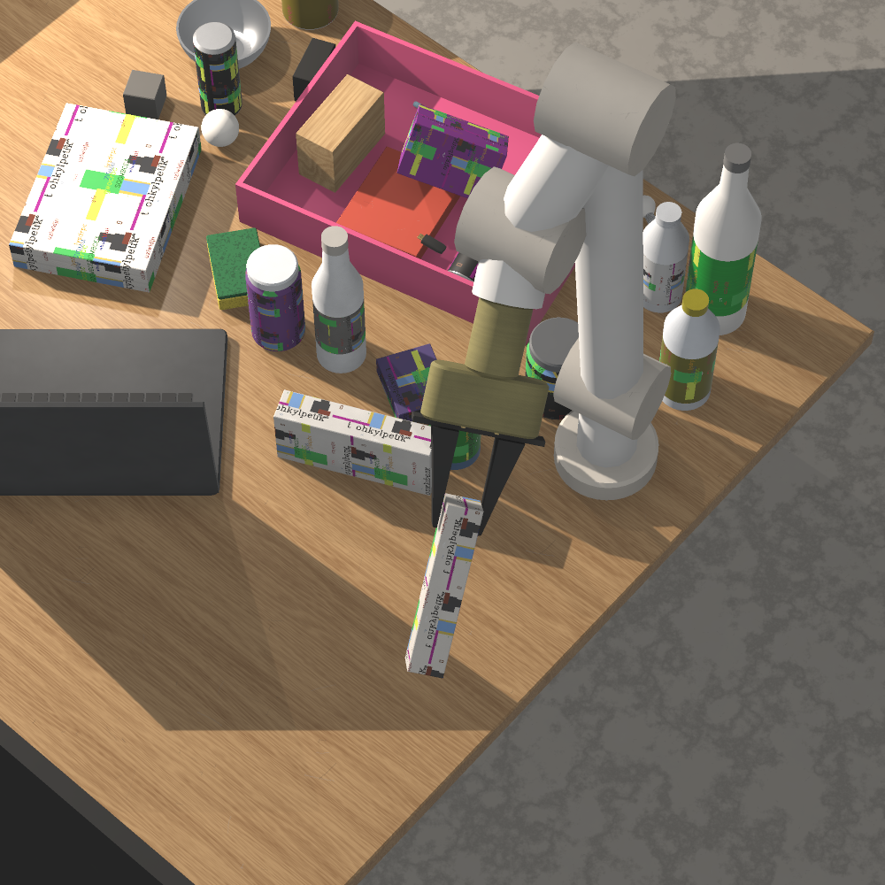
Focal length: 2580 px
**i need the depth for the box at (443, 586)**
8.5 ft

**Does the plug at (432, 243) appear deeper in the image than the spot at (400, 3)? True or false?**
false

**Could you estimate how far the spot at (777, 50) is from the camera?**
14.9 ft

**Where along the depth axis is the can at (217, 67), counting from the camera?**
10.5 ft

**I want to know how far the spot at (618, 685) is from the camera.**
12.7 ft

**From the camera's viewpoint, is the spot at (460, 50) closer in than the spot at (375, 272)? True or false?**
false

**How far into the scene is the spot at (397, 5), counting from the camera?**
15.1 ft

